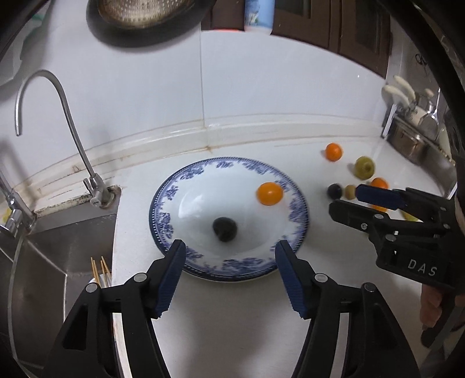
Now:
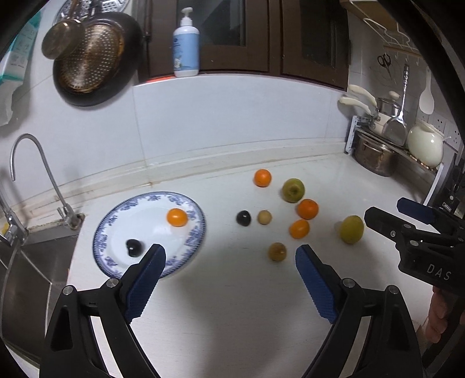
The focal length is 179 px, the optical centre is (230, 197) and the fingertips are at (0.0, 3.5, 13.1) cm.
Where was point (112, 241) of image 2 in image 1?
[179, 222]
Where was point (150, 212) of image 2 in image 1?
[226, 181]
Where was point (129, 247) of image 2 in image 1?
[222, 229]
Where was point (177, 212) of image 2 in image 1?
[272, 186]
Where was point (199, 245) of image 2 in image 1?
[308, 220]
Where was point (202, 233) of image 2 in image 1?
[304, 206]
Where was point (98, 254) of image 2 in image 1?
[164, 242]
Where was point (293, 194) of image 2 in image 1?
[367, 171]
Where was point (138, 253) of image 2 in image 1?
[234, 236]
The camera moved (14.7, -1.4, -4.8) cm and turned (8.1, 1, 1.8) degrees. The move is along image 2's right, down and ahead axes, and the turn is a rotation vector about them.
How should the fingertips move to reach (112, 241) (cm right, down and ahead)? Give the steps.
Same point in image 1: (179, 222)
Lens distortion: too large to triangulate
Depth by eye ~ 26.7 cm
Right of the camera ~ -21.6 cm
Down from the camera ~ 8.0 cm
Offset = (right, down, depth) - fingertips = (-21.6, 8.0, 26.7) - (0.0, 3.5, 13.1) = (-21.6, 4.5, 13.6) cm
Between the fingers? no
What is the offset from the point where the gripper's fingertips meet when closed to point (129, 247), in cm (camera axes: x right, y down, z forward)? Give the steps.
Same point in image 1: (222, 229)
Lens distortion: too large to triangulate
Depth by eye ~ 23.8 cm
Right of the camera ~ -15.6 cm
Down from the camera ~ 7.8 cm
Offset = (right, down, depth) - fingertips = (-15.6, 7.8, 23.8) - (0.0, 3.5, 13.1) = (-15.6, 4.3, 10.7) cm
Between the fingers? no
